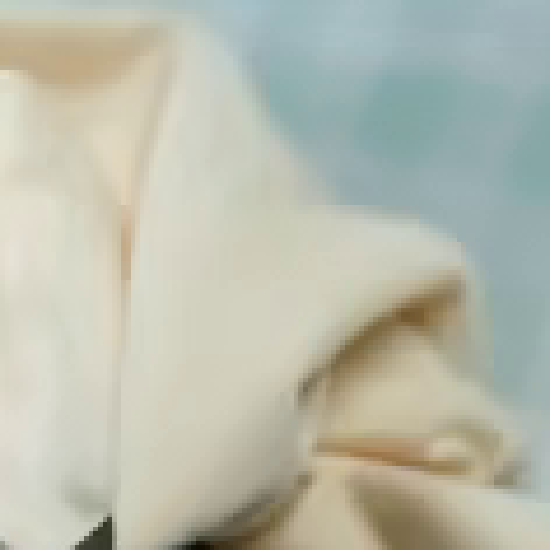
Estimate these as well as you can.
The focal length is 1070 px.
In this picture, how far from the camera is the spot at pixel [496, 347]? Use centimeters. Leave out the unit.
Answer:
43.9
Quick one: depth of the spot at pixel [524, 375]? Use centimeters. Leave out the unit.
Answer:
43.1
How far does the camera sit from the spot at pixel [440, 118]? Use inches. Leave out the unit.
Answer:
18.3
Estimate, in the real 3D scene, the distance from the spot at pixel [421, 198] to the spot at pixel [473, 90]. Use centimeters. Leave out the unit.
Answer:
4.7
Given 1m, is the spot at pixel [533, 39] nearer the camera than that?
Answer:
yes
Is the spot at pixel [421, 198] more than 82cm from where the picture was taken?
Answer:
no
